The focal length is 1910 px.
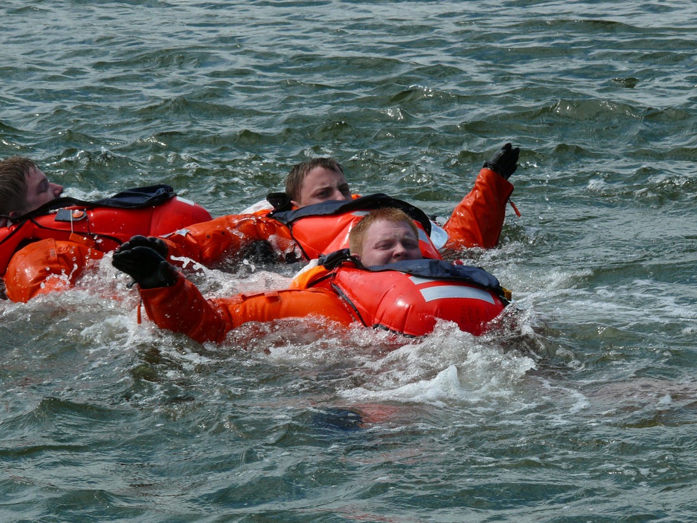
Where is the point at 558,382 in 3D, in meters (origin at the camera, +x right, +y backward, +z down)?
(1.20, -10.86, 0.69)

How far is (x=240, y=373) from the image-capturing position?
1146cm

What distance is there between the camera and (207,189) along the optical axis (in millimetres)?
19921

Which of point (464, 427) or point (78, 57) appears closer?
point (464, 427)

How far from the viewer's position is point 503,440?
924 centimetres

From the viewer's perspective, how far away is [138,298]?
13835 mm

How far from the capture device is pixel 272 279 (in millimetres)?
14836

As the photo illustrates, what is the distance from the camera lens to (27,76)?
2701 cm

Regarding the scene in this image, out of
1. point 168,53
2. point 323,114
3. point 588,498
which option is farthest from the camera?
point 168,53

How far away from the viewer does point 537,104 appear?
23.4m

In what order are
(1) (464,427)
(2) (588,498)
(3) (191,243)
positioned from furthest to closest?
(3) (191,243), (1) (464,427), (2) (588,498)

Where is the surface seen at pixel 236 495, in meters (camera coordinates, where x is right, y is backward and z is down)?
(-0.50, -8.47, 1.04)

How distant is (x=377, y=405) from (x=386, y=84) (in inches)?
603

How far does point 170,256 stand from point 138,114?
9.42 metres

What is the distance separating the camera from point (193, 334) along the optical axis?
1184 cm

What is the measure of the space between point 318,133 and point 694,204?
5970 millimetres

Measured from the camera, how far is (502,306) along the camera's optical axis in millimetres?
12368

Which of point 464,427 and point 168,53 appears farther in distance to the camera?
point 168,53

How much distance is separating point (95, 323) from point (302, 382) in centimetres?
239

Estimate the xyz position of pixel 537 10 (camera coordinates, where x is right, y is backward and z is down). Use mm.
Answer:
(3095, -31298, -4107)

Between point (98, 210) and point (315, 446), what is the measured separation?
21.0 ft

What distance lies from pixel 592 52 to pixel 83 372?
660 inches

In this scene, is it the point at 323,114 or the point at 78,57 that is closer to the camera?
the point at 323,114
